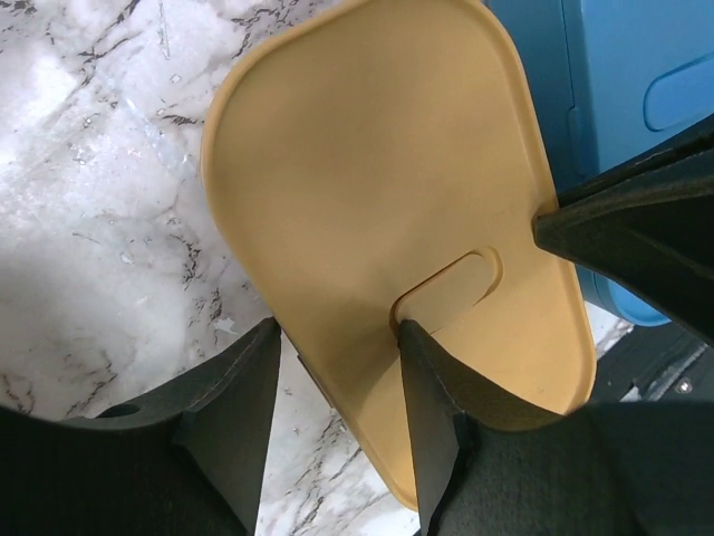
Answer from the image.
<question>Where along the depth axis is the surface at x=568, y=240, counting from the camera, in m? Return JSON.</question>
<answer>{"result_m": 0.145}</answer>
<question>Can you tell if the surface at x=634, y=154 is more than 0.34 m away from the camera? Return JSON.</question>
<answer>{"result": false}</answer>
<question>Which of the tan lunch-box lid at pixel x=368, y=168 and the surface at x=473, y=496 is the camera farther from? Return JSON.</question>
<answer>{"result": "tan lunch-box lid at pixel x=368, y=168"}</answer>
